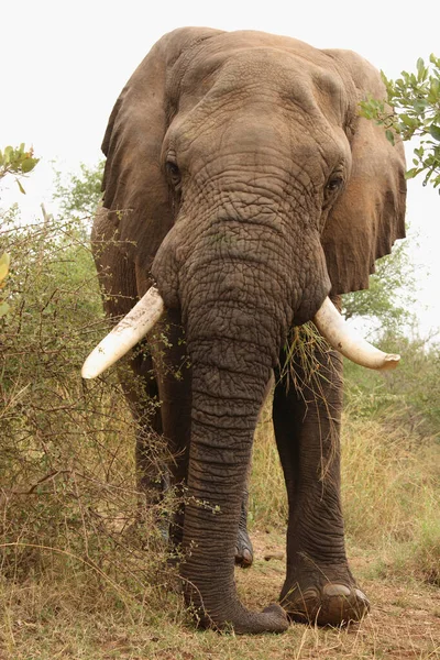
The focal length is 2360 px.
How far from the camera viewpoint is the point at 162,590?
9.94 metres

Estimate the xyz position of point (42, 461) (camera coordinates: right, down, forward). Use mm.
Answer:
(-747, 553, 9945)

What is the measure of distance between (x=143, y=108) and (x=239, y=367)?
2.66 m

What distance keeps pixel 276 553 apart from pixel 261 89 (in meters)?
6.16

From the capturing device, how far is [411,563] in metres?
14.1

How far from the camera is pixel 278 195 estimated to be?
9.77 meters

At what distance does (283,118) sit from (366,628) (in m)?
2.46

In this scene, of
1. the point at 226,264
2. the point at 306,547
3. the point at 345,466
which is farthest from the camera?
the point at 345,466

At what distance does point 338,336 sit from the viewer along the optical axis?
10.3 meters

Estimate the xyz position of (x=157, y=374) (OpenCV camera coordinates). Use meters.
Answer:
(-0.30, 0.21, 11.33)

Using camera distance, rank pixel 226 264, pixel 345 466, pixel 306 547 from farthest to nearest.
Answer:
pixel 345 466, pixel 306 547, pixel 226 264

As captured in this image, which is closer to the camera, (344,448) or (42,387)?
(42,387)

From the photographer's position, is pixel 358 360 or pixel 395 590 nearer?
pixel 358 360

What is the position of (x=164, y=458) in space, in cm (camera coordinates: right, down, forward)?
(-25, 58, 1075)

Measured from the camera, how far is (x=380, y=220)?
479 inches

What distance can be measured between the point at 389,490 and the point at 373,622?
8.44 meters

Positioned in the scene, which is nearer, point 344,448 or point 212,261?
point 212,261

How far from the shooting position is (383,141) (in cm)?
1203

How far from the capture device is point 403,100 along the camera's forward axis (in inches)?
345

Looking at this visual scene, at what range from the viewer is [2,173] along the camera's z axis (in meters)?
9.31

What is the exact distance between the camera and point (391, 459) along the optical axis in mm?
20875

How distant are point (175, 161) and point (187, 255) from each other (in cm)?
84

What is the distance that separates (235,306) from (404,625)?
2.45m
